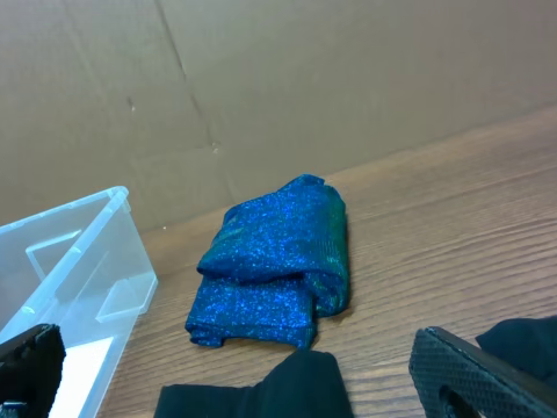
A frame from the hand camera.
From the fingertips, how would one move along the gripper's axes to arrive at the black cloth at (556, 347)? Right 20.7 cm; down 11.2 cm; forward 11.2 cm.
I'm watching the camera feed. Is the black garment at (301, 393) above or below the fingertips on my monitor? Below.
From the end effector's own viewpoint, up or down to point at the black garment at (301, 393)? Down.
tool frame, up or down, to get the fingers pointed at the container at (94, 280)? Down.
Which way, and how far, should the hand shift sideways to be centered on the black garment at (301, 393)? Right 4.6 cm.
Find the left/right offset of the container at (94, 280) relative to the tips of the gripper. Left 14.5 cm.
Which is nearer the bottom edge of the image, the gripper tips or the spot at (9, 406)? The spot at (9, 406).
